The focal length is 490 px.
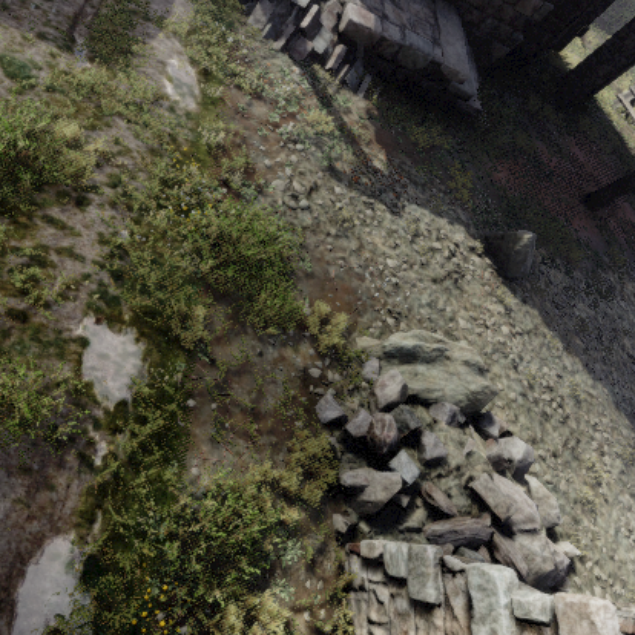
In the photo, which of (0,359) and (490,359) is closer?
(0,359)

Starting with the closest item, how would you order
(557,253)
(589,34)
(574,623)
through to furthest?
1. (574,623)
2. (557,253)
3. (589,34)

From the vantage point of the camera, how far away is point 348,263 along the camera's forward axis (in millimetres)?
9033

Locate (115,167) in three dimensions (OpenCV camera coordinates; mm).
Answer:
(-3090, -2267, 7176)

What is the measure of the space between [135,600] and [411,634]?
2878 millimetres

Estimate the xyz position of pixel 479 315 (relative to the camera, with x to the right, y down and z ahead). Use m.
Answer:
(3.14, -0.02, 10.41)

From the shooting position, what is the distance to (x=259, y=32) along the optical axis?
1087cm

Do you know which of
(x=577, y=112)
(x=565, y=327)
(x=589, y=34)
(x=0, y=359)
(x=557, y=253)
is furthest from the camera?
(x=589, y=34)

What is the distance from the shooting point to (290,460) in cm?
651

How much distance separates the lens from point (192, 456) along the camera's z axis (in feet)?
19.4

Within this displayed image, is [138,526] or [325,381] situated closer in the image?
[138,526]

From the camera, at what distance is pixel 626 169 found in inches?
718

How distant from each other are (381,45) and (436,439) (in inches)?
359

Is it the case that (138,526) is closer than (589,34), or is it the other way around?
(138,526)

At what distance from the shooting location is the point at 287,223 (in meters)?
8.69

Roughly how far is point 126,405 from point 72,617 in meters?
2.25

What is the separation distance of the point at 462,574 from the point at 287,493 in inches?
87.7

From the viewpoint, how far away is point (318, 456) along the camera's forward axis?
6714mm

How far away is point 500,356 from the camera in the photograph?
10.2 metres

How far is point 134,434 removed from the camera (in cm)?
556

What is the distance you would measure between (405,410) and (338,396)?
1.00 metres

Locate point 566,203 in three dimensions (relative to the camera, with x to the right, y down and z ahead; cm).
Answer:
(667, -310, 1475)

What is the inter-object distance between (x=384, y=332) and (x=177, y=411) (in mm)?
4039
